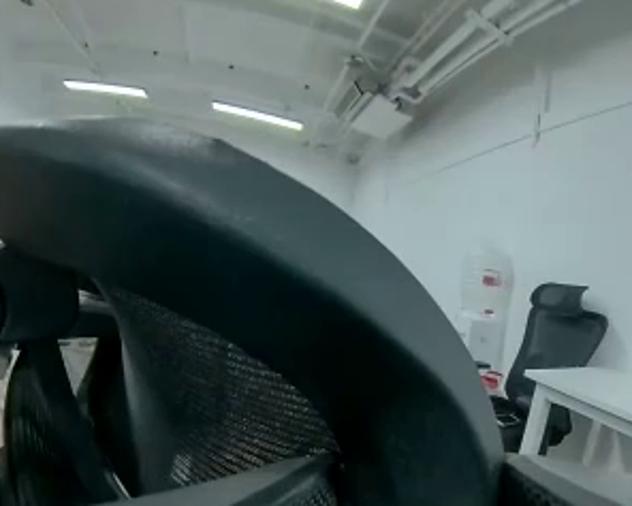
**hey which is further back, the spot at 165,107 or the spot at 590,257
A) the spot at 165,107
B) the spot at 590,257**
A)

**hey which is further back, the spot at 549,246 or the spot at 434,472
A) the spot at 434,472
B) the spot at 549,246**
B)

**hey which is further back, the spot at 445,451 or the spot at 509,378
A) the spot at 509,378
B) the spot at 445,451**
A)

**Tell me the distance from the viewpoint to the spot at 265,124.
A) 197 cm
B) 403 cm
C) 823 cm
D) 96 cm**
C)

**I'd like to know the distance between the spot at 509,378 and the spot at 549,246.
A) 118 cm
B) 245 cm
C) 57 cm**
A)

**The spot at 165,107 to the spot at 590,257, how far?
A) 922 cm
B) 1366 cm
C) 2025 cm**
A)

